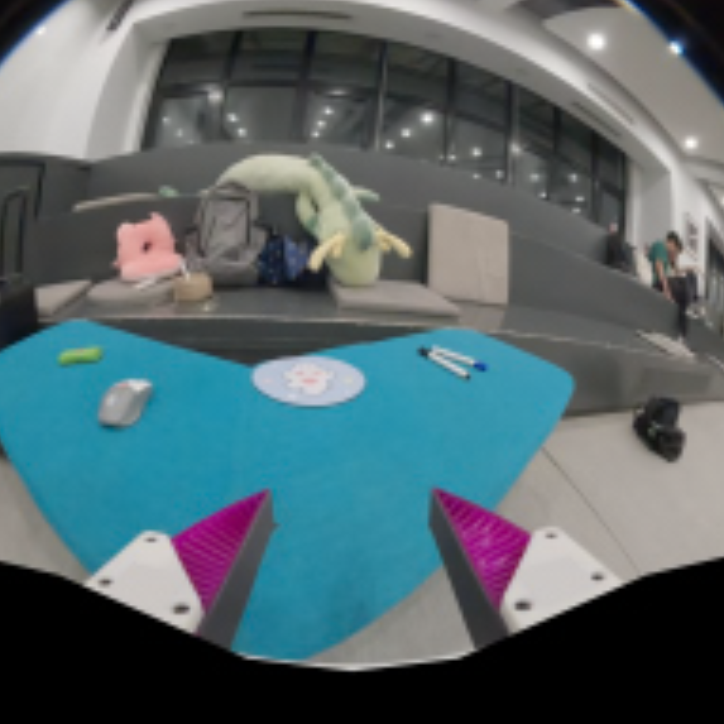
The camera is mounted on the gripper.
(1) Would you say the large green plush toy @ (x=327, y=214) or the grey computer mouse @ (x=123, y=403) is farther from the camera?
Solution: The large green plush toy.
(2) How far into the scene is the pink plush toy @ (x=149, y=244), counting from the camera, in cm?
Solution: 114.7 cm.
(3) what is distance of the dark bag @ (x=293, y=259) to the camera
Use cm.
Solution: 123.3 cm.
